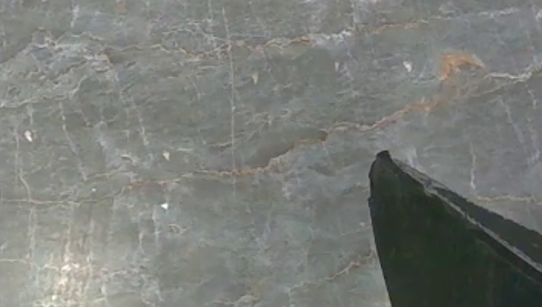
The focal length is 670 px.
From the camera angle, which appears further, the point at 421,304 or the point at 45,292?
the point at 45,292

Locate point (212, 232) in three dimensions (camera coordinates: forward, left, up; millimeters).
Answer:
(315, 28, -37)

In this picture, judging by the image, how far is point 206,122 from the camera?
0.32 metres

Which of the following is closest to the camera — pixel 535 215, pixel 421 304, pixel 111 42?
pixel 421 304

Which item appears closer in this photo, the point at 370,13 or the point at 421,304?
the point at 421,304

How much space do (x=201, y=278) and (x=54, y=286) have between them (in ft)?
0.24

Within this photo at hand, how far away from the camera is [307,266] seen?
0.31m

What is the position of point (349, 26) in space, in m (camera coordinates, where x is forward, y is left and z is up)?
(0.326, -0.037, 0.062)

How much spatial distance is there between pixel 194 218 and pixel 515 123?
153mm

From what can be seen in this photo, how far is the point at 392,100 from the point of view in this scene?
0.32m

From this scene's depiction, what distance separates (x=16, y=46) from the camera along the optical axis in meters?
0.33

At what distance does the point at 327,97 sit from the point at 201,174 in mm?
70

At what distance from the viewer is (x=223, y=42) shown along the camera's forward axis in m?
0.33

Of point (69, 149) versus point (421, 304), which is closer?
point (421, 304)

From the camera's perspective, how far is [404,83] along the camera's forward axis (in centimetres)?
32.1

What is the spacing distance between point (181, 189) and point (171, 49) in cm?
7.0

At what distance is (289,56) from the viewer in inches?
12.81

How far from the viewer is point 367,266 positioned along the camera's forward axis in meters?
0.31

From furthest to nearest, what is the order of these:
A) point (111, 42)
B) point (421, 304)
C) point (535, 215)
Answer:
point (111, 42) > point (535, 215) > point (421, 304)

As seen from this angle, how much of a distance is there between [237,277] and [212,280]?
0.01 metres

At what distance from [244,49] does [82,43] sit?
85 millimetres

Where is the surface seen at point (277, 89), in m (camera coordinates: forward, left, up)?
(0.323, -0.002, 0.031)

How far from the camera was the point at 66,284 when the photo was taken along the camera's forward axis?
12.38 inches
